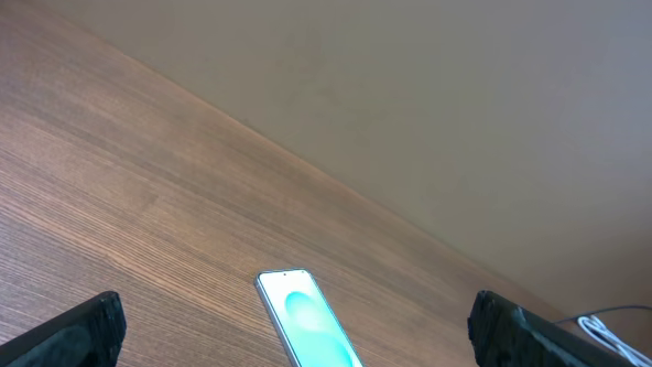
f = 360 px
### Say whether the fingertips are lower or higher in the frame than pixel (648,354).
higher

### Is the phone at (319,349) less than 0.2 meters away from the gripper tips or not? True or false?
false

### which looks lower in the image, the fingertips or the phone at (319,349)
the phone at (319,349)

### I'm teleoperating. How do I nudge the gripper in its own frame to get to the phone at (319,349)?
0.017 meters right, then 0.197 meters down, then 0.147 meters forward

